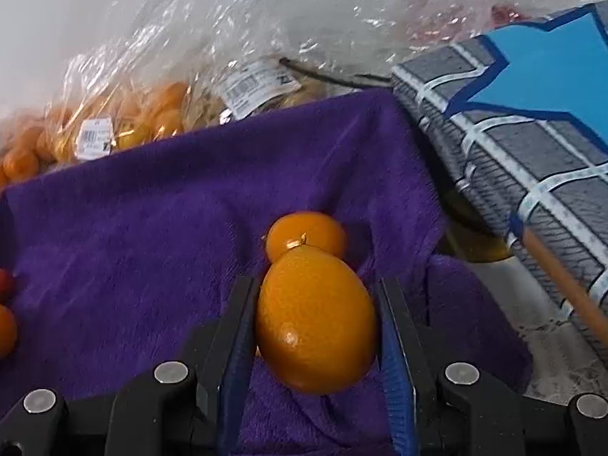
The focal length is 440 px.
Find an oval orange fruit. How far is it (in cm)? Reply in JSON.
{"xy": [317, 335], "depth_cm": 9.7}
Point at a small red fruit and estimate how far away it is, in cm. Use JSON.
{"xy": [1, 283], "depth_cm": 24.3}
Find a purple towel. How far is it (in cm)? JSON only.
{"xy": [123, 251], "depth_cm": 25.8}
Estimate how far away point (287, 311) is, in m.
0.102
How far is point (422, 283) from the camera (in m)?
0.152
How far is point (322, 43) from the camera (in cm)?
31.4
